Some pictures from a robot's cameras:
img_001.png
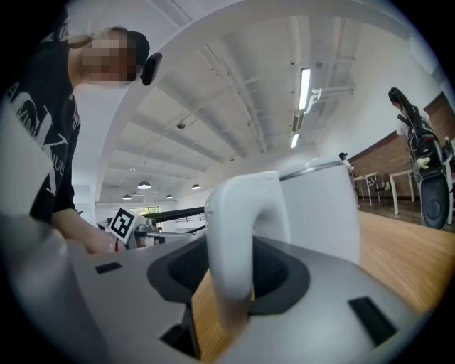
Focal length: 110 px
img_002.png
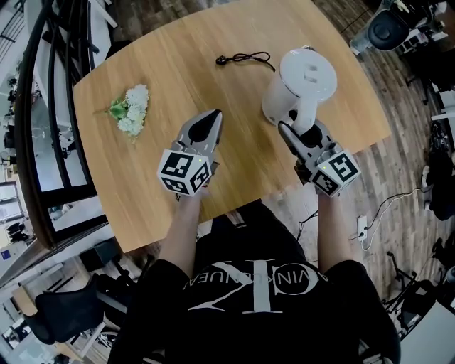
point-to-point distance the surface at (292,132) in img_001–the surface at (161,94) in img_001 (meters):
5.2
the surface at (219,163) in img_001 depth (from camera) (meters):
7.0
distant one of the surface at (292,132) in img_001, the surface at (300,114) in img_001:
surface at (292,132) in img_001
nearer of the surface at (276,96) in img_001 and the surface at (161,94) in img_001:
surface at (161,94) in img_001
